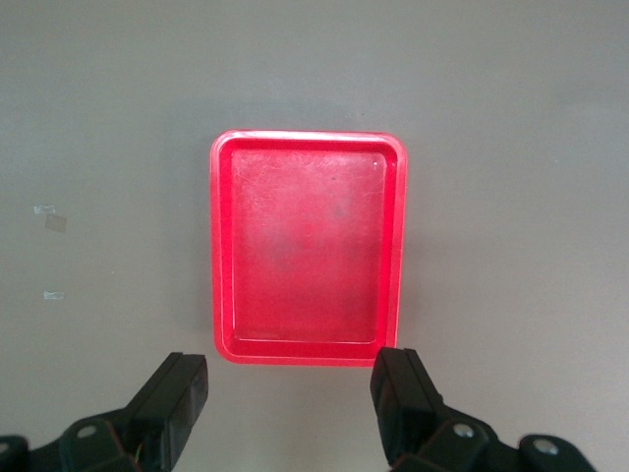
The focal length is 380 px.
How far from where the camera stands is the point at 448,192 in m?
0.540

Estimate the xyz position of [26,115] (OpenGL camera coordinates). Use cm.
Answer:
(-41.0, 17.2, -53.1)

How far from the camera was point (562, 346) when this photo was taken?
1.888 feet

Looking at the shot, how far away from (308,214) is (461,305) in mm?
266

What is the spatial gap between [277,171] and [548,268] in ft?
1.382

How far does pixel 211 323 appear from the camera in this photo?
22.77 inches

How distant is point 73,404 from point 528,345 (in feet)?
2.368

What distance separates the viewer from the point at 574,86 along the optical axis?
513mm

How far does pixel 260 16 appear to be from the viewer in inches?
19.90

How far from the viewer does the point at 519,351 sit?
57.8cm

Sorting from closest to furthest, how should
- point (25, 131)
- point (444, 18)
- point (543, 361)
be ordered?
1. point (444, 18)
2. point (25, 131)
3. point (543, 361)

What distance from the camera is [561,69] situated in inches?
20.08

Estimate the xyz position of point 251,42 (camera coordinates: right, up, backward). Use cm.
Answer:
(-8.9, 26.3, -51.1)

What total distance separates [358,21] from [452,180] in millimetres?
251

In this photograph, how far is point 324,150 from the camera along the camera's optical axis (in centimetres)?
53.2

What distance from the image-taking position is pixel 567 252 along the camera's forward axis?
551 millimetres

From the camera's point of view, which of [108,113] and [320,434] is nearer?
[108,113]

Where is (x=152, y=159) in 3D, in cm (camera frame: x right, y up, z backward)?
(-23.4, 11.1, -53.9)

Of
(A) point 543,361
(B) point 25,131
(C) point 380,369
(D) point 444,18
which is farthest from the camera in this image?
(A) point 543,361

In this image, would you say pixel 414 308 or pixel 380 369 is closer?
pixel 380 369

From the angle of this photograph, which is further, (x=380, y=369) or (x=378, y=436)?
(x=378, y=436)

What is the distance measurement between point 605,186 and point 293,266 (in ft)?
1.510

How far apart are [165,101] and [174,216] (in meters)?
0.161
